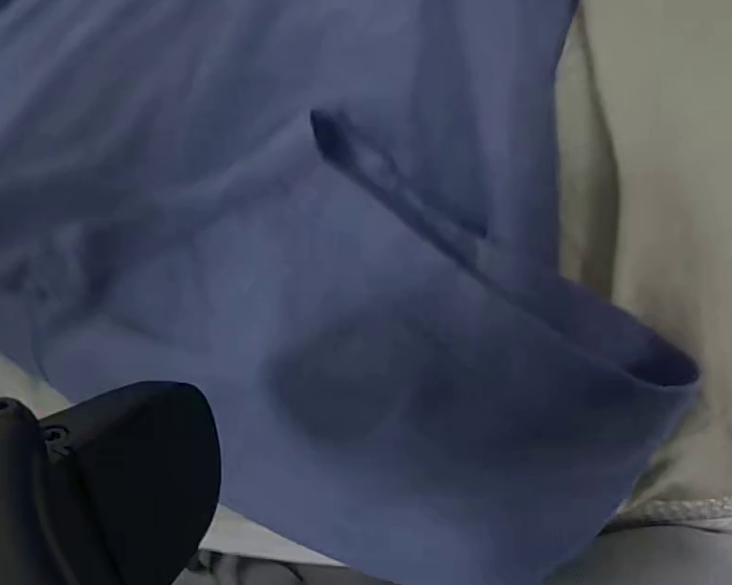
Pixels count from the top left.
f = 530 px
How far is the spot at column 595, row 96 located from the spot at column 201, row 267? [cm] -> 19.1
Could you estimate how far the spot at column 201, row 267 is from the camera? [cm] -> 24.8
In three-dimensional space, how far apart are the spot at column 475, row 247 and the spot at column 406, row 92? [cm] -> 7.1
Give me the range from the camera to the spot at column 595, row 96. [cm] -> 18.2
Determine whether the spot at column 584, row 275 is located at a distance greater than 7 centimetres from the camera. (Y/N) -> Y
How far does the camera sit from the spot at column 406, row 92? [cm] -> 20.8
